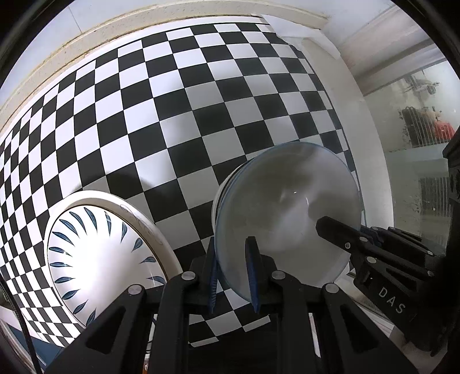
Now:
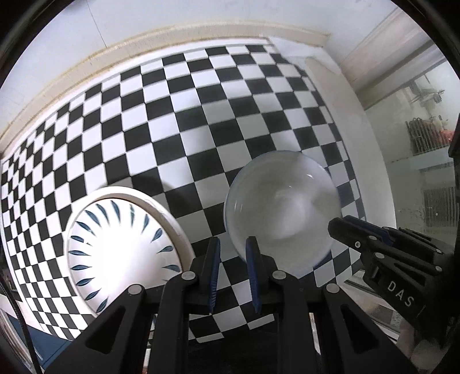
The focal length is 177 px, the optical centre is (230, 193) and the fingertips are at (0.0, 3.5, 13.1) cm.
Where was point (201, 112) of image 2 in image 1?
[183, 97]
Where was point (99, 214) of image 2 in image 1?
[75, 222]
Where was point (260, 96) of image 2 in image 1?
[252, 77]
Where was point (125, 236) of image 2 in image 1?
[104, 245]
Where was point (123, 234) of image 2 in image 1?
[101, 243]
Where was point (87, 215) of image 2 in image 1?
[63, 224]
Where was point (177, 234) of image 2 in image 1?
[158, 243]
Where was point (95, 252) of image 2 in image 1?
[76, 262]
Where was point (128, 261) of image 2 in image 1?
[110, 271]
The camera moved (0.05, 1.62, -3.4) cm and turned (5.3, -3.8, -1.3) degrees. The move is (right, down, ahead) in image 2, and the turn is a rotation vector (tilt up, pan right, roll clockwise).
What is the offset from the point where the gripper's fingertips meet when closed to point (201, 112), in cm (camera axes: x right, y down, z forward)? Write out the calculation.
In image 1: (183, 97)
Lens distortion: too large to triangulate
Estimated depth: about 25.5 cm
Right of the camera: about -4.6 cm
Down from the camera: about -12.7 cm
Offset = (right, down, depth) - fingertips = (-4.6, -12.7, 25.5) - (0.0, 3.5, 13.1) = (-4.6, -16.2, 12.4) cm
Would closing now pinch that exact spot? no
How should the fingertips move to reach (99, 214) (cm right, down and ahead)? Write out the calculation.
In image 1: (75, 222)
Lens distortion: too large to triangulate
Estimated depth: about 18.6 cm
Right of the camera: about -17.3 cm
Down from the camera: about 2.7 cm
Offset = (right, down, depth) - fingertips = (-17.3, 2.7, 18.6) - (0.0, 3.5, 13.1) = (-17.3, -0.8, 5.5) cm
Would closing now pinch that exact spot? no
